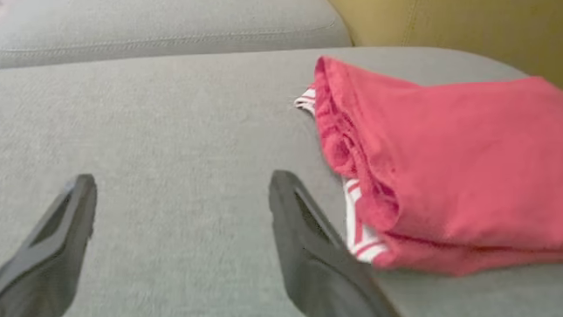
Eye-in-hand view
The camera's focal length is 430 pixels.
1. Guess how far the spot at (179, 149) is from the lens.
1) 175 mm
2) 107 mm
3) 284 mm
3
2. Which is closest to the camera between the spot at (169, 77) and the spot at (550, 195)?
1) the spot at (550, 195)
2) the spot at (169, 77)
1
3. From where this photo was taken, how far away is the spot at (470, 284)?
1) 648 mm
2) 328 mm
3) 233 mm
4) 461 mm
3
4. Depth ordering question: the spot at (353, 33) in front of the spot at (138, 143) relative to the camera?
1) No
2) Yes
1
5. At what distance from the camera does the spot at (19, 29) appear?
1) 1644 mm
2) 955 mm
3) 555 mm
3
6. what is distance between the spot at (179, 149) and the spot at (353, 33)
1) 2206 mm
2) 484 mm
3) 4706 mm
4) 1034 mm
2
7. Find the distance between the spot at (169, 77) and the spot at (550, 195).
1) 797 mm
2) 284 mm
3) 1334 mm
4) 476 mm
2
